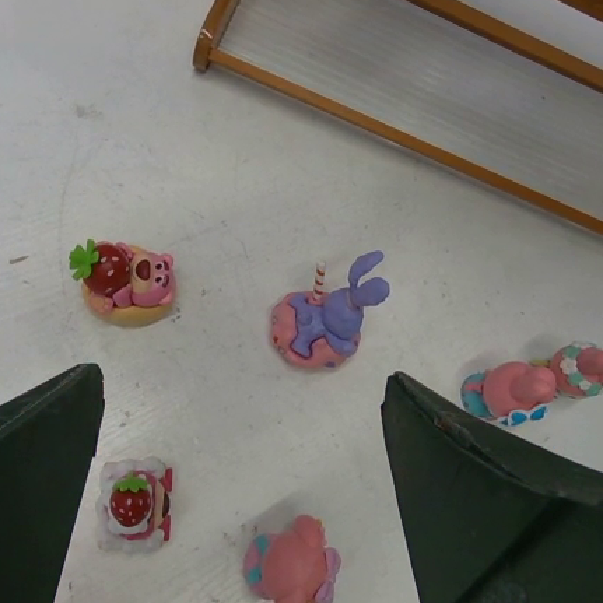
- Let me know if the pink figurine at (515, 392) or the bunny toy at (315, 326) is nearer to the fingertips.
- the bunny toy
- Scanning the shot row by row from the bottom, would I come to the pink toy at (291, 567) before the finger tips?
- yes
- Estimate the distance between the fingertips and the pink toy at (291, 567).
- approximately 19.4 cm
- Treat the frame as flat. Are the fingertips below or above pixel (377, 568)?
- above
